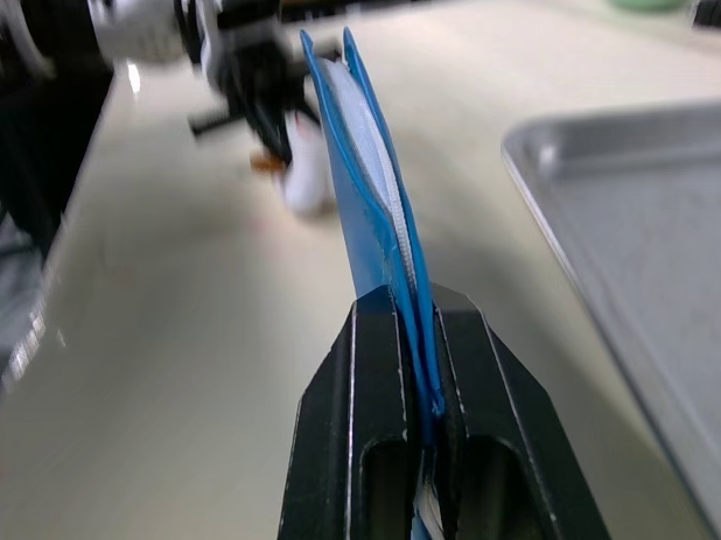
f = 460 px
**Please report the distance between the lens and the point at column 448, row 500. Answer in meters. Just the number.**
0.064

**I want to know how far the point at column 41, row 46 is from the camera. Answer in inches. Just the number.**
12.4

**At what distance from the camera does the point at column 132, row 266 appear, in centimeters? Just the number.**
26.2

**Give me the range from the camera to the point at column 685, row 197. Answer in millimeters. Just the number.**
250

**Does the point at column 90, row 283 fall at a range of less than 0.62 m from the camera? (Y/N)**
Y

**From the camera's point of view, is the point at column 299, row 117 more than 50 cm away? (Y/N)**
N

